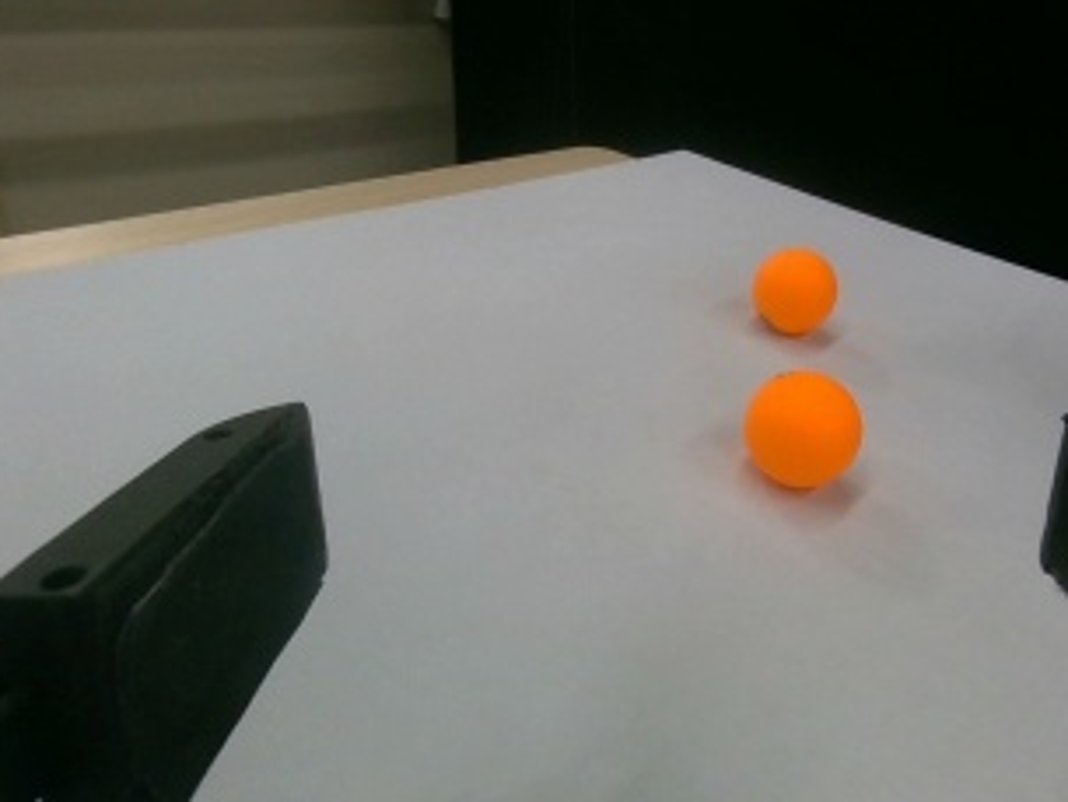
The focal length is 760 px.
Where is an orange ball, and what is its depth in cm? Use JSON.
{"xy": [803, 418], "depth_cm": 24.7}
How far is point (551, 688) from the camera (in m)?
0.189
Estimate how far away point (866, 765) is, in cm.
18.1
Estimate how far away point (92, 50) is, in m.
1.244
